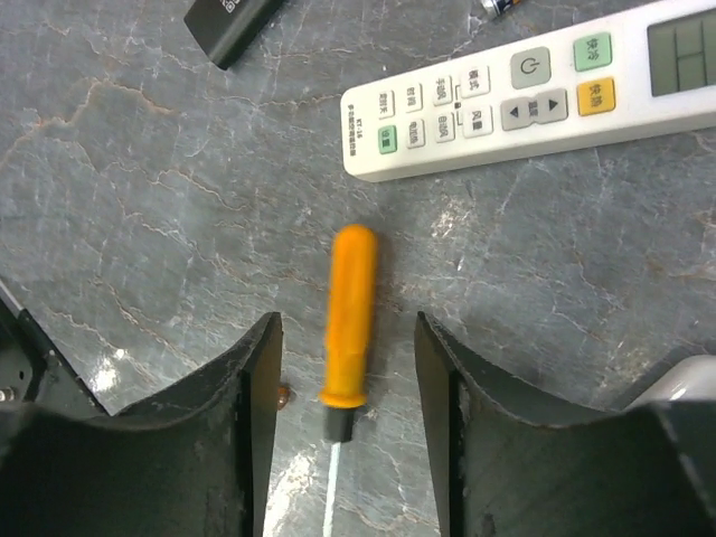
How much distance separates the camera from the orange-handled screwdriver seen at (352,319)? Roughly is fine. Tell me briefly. About 17 cm.
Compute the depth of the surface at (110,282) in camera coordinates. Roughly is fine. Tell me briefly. The camera is 27 cm from the surface at (110,282).
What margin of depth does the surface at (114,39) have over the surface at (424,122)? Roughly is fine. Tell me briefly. Something like 11 cm.
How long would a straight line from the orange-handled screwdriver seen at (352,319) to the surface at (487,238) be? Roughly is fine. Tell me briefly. About 6 cm apart.
